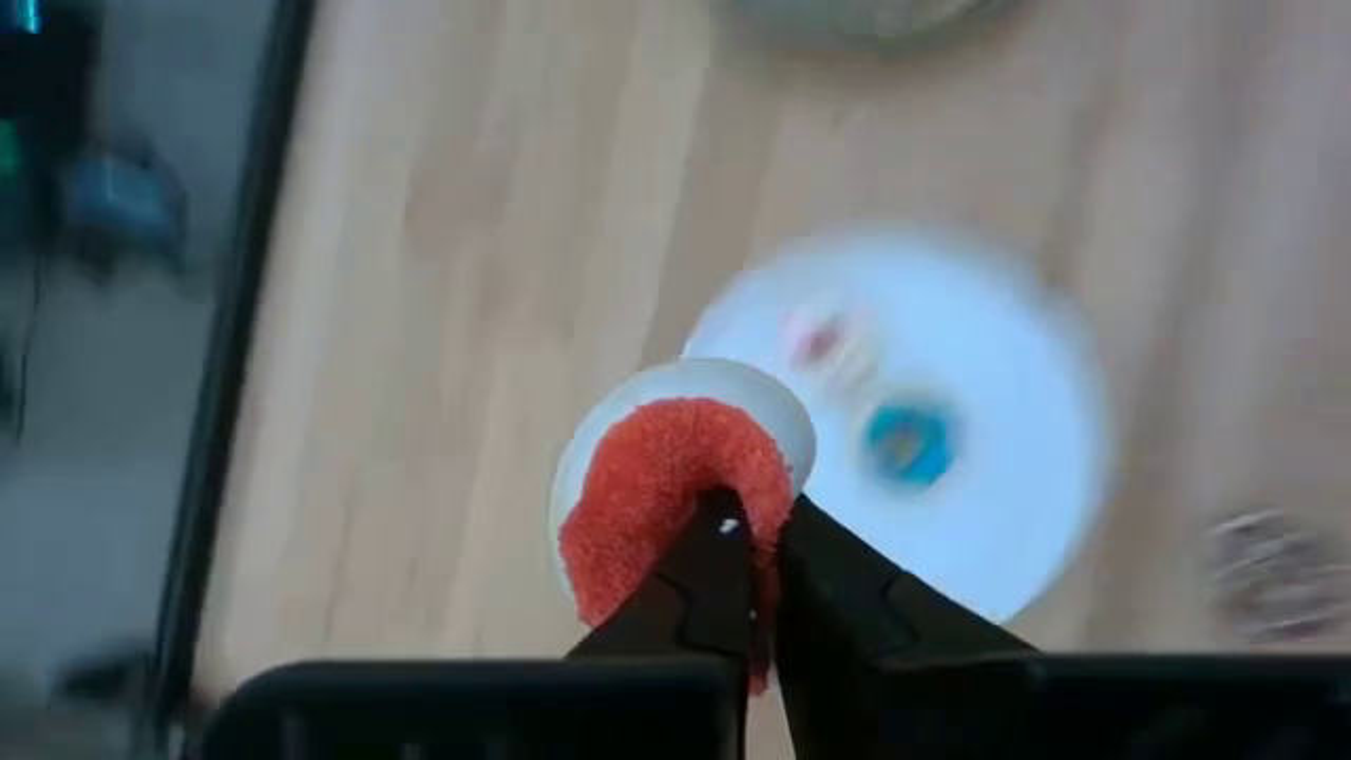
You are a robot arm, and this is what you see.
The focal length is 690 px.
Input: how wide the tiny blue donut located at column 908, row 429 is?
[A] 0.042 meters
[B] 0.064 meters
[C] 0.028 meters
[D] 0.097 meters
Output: [A]
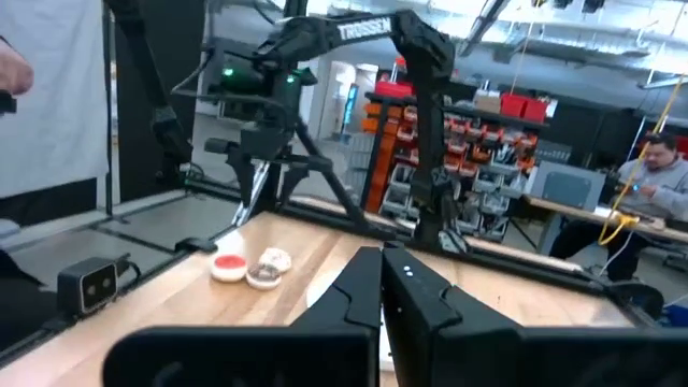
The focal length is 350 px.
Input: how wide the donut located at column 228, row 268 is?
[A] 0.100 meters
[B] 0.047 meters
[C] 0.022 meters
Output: [B]
